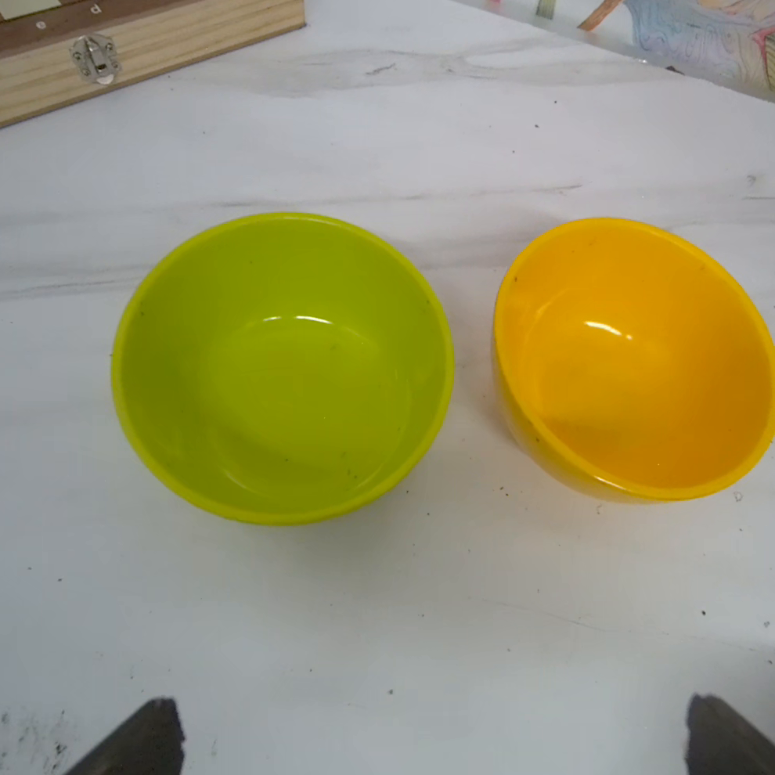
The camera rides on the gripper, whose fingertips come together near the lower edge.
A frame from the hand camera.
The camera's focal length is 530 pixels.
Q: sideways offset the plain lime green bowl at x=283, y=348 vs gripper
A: 6.2 centimetres to the left.
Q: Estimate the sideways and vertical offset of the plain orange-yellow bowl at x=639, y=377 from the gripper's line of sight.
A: 9.6 centimetres to the right and 0.1 centimetres up.
